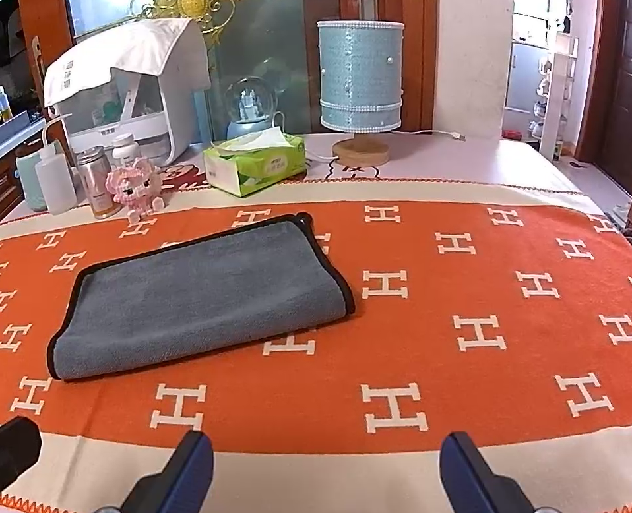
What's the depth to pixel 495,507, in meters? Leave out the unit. 0.074
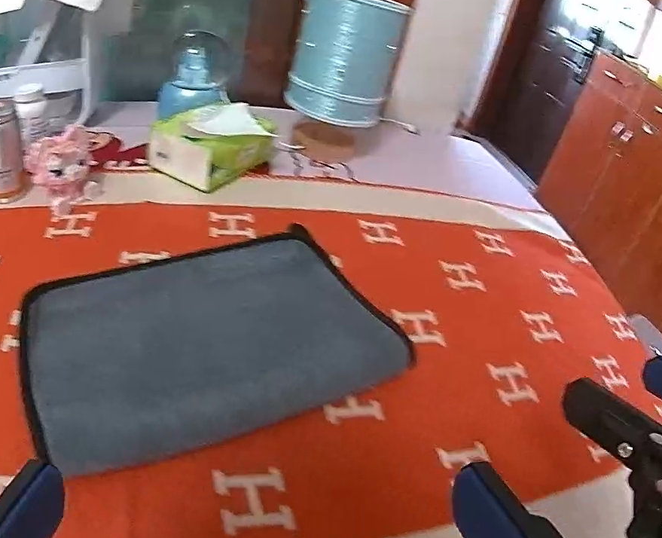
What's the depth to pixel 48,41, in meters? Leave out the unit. 0.486
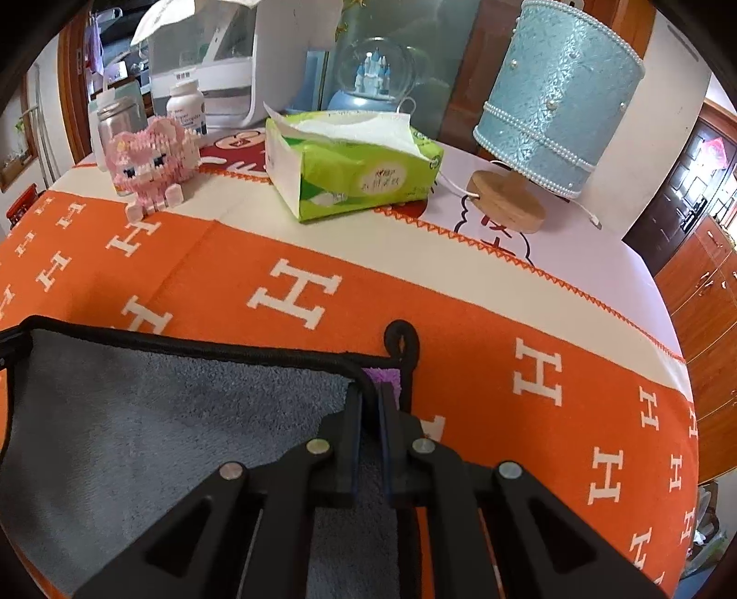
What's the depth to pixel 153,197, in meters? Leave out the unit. 0.186
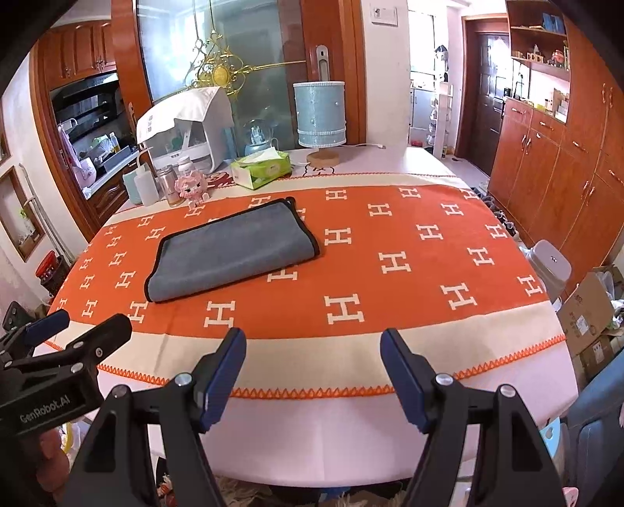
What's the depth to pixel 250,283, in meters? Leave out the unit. 0.355
